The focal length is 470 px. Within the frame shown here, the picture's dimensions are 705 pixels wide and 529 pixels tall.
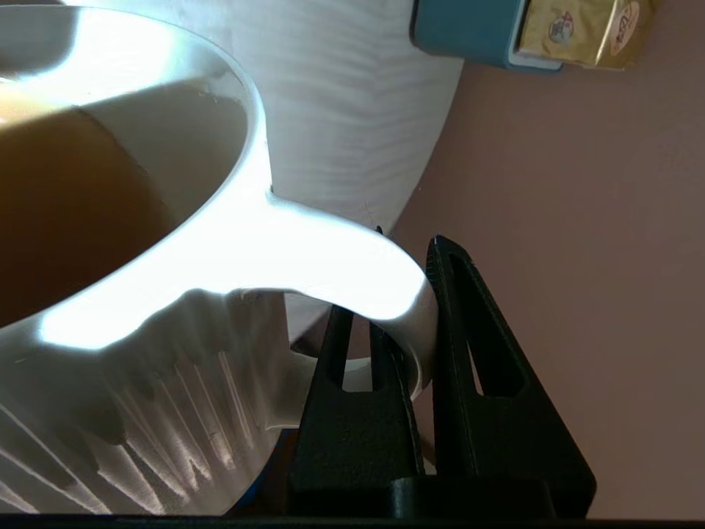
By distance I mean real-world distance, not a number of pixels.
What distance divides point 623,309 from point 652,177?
4.83 inches

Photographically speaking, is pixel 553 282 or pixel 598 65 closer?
pixel 598 65

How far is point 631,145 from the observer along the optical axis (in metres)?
0.382

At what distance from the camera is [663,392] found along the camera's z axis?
415 millimetres

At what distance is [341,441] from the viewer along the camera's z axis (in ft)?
0.234

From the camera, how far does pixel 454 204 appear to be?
0.523 meters

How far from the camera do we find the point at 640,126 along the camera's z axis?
37.4 cm

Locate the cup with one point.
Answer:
(123, 243)

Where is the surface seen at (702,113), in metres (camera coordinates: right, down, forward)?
(0.265, -0.115, 0.341)

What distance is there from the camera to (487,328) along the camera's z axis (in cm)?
9.1

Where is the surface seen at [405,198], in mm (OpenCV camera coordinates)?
(53, -67, 474)

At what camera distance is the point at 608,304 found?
43.0 centimetres

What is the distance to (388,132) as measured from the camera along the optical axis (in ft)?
1.352

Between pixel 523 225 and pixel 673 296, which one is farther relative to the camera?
pixel 523 225

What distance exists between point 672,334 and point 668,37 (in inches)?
9.61

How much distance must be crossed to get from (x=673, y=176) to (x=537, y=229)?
4.94 inches
